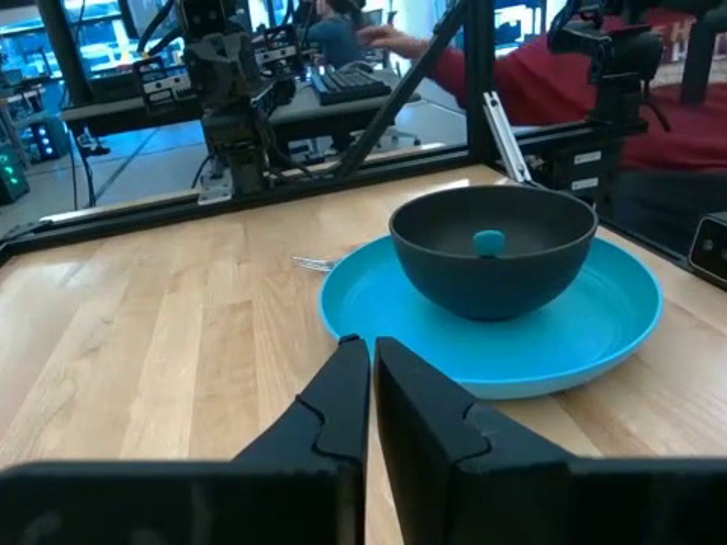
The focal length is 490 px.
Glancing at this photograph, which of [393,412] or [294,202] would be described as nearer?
[393,412]

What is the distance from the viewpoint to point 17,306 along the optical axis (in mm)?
528

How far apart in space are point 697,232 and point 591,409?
0.703ft

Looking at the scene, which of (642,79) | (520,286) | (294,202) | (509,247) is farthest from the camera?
(642,79)

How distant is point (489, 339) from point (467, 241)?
94 mm

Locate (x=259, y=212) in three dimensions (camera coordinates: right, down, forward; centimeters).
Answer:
(-15.2, -8.7, 70.4)

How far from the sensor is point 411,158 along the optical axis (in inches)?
31.88

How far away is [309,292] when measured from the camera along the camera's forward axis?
18.69 inches

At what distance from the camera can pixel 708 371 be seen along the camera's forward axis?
0.322m

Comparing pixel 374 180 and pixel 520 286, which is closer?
pixel 520 286

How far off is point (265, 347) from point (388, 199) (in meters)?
0.351

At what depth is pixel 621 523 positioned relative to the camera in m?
0.038

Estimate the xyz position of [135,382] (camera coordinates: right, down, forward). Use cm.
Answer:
(-18.2, 8.8, 37.7)

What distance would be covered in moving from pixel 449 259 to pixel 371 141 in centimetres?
44.9

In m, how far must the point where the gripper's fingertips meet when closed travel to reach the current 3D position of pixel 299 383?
0.258

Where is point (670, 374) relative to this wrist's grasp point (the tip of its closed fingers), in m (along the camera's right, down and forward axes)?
(0.192, 0.045, 0.213)

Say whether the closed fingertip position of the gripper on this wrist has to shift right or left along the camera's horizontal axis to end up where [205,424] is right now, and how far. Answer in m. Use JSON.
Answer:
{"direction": "left", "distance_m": 0.110}

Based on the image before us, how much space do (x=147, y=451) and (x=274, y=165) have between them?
0.557m

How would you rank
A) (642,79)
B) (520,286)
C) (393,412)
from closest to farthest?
(393,412) < (520,286) < (642,79)

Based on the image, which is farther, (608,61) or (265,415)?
(608,61)

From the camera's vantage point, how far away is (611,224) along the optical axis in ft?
1.718

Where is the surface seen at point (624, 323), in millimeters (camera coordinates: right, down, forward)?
(185, 36, 362)

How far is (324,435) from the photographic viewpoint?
0.206 feet

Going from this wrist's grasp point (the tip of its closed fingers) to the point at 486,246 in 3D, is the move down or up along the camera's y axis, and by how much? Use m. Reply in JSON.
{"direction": "up", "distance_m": 0.036}

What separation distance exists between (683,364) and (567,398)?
0.275 ft

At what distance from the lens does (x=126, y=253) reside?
629 millimetres

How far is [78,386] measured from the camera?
1.250 feet
